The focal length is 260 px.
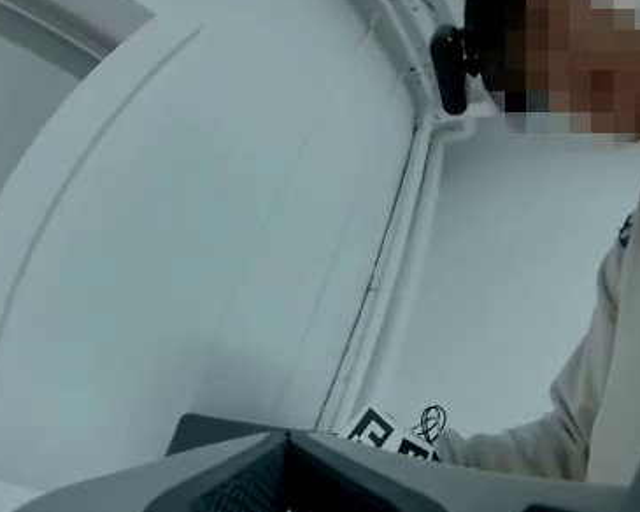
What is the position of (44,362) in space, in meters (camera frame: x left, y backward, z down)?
(0.517, -0.315, 0.177)

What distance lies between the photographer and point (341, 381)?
0.895m

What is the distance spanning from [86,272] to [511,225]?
1517mm

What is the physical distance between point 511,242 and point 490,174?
1.452ft

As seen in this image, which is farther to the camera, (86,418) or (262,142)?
(262,142)

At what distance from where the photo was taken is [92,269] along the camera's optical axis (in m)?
0.405

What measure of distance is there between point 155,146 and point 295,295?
54.4 centimetres

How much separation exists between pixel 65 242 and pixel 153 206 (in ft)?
0.633

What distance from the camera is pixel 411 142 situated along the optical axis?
54.35 inches

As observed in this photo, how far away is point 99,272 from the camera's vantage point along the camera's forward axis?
414 mm

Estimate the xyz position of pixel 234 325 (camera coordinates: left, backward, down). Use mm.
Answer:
(220, -638, 175)

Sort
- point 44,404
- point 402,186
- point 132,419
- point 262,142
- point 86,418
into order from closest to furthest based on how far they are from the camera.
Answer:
point 44,404
point 86,418
point 132,419
point 262,142
point 402,186

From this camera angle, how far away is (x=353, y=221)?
3.308 feet

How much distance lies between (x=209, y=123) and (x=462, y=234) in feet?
3.807

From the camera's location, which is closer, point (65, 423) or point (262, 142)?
point (65, 423)

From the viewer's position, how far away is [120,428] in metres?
0.399

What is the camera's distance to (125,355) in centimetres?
43.6

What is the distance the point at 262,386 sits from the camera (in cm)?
69.0

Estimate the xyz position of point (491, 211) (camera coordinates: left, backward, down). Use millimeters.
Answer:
(-830, -1215, -239)

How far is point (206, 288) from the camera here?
1.931ft

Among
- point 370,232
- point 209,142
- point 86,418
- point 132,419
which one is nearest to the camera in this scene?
point 86,418

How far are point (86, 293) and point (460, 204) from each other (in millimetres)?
1539
